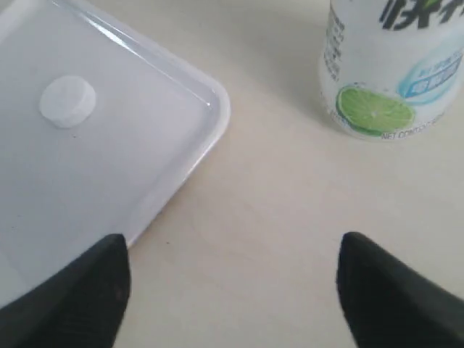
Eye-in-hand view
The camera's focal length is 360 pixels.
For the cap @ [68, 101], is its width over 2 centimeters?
yes
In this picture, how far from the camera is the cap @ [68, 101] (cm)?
26.7 centimeters
